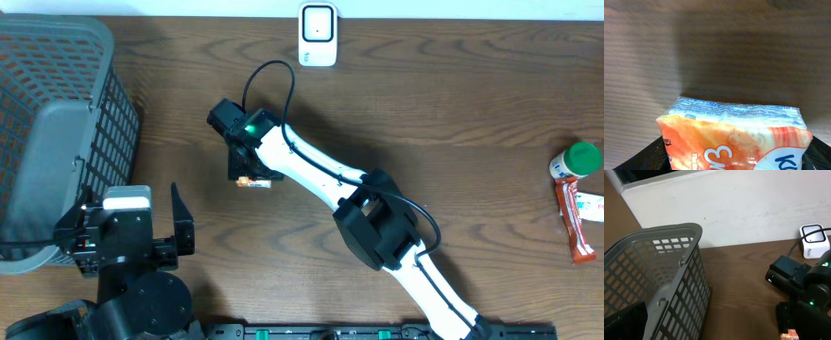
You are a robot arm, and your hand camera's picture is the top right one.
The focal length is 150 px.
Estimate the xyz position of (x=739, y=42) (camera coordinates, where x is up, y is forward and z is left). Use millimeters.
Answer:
(23, 81, -12)

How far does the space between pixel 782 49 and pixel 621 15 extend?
0.297 feet

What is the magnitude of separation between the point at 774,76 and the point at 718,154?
5.0cm

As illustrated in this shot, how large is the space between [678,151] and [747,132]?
33 mm

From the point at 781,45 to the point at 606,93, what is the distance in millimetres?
119

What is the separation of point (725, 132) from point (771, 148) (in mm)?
21

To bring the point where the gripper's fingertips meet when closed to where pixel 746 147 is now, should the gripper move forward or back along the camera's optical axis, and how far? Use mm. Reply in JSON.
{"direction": "back", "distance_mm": 27}

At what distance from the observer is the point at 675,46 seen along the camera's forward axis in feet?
0.293

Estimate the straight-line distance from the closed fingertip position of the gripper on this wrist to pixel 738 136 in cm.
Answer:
3.0

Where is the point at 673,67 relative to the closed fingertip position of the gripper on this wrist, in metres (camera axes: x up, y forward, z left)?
(0.045, 0.000, 0.034)

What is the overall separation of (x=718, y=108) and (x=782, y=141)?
0.037 metres

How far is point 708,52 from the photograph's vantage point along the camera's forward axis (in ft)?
0.284

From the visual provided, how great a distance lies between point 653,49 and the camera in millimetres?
93

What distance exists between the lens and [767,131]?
0.214 feet

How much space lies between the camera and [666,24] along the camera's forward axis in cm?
8.6

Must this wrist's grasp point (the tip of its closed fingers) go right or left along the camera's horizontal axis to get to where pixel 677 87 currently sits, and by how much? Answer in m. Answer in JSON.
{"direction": "left", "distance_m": 0.033}

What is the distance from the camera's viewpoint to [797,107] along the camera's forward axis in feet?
0.284

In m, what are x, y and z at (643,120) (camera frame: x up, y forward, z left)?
(-0.026, 0.115, 0.053)

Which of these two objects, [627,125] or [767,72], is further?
[627,125]

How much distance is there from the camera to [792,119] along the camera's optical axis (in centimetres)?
7.2

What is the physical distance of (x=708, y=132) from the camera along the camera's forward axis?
6.9cm

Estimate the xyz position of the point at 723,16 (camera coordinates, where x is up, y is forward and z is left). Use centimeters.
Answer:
(3.5, 7.8, -0.3)

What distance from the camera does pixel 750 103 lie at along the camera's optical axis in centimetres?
9.2

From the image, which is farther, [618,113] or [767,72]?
[618,113]

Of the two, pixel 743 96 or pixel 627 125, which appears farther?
pixel 627 125
